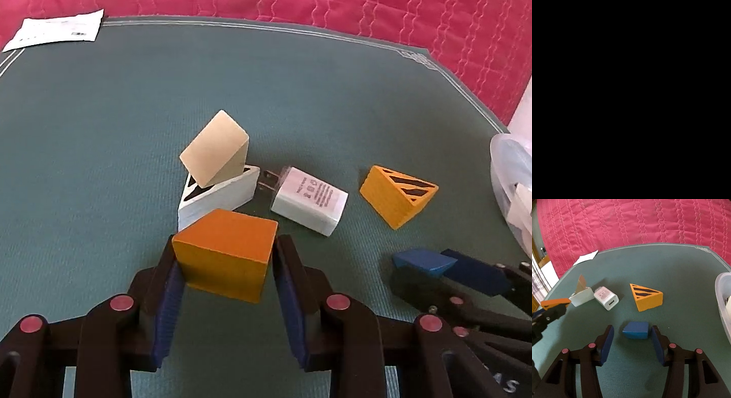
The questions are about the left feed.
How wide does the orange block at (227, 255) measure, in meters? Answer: It's about 0.032 m across.
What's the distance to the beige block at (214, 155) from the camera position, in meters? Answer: Roughly 0.173 m.
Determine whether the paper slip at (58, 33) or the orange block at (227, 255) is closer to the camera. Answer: The orange block, by the look of it.
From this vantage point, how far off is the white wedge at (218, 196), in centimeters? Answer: Close to 17.8 cm.
